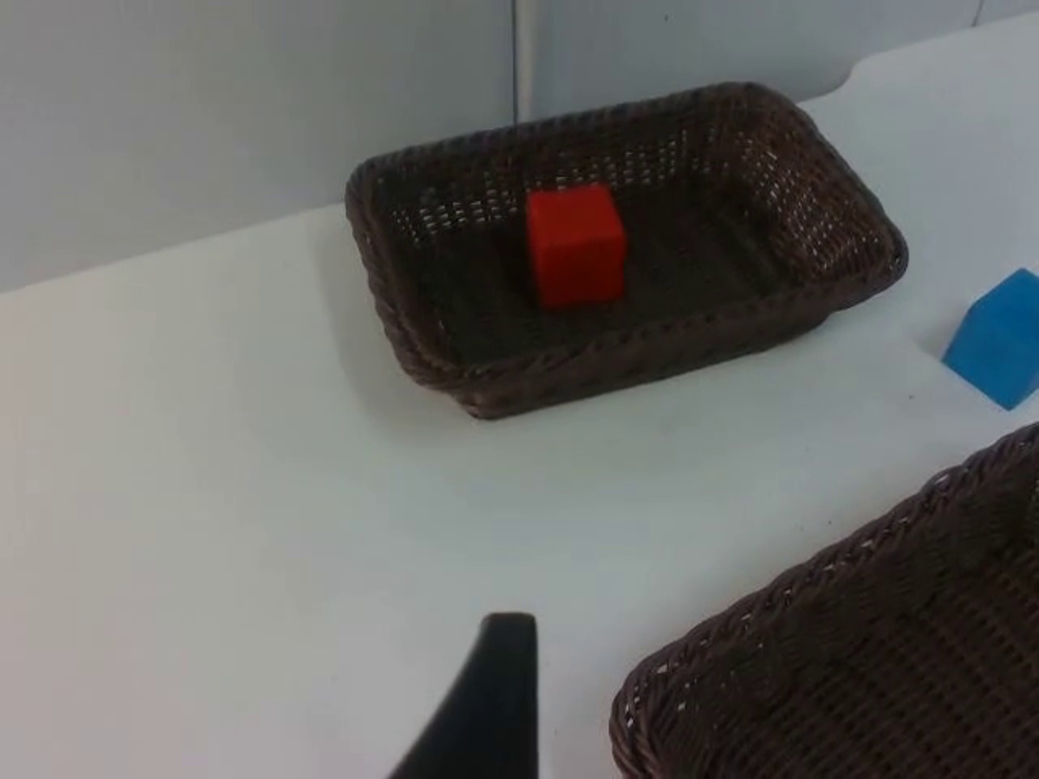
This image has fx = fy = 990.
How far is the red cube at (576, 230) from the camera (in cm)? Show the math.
Real size ~ 6.6 cm
Edges: (571, 189), (585, 301)
Size in pixels = sqrt((585 - 571)**2 + (301 - 189)**2) = 113 px
Distance from the camera = focal length * real size / size in pixels = 990 * 6.6 / 113 = 57.8 cm
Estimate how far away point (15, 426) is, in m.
0.572
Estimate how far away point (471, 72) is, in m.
0.652
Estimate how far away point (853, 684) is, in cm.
46.6
